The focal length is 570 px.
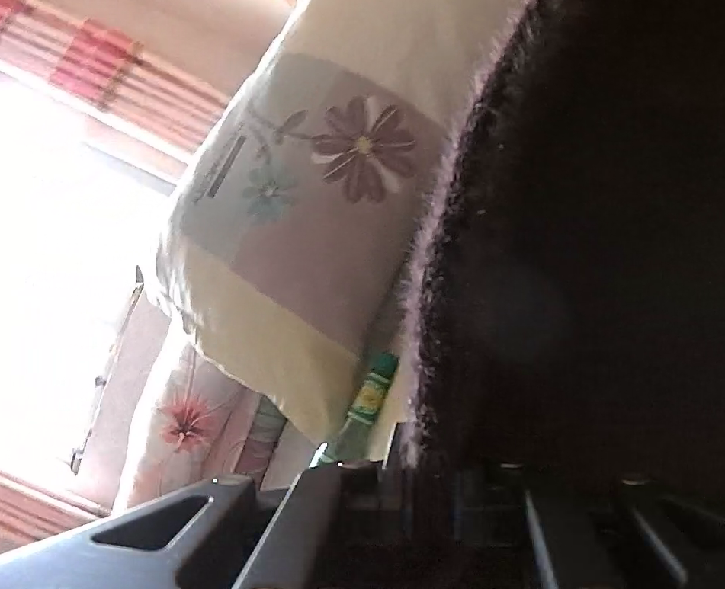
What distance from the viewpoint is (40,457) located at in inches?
85.20

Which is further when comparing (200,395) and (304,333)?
(200,395)

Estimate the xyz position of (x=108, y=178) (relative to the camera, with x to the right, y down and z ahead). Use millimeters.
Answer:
(-1114, -499, 2266)

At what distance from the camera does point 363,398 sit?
525mm

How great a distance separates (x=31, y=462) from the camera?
211.7 cm

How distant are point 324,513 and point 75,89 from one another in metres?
2.435

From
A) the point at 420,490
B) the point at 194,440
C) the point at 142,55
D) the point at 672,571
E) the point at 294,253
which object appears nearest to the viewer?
the point at 672,571

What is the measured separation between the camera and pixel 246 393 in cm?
76.7

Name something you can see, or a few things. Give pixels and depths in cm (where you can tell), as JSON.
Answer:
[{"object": "dark fuzzy purple garment", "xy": [680, 216]}, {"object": "green bottle", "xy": [364, 408], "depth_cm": 52.3}]

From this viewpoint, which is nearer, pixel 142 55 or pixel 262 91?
pixel 262 91

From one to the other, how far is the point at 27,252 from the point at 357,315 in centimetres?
220.8

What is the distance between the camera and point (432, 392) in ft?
0.332

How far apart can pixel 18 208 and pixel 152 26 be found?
969 mm

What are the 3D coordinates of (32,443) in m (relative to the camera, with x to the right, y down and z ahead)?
(-1.508, 0.651, 2.189)

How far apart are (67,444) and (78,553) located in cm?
261.4

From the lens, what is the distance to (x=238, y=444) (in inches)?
30.44

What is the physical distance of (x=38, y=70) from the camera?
1.970 meters

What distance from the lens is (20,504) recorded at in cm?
195.3
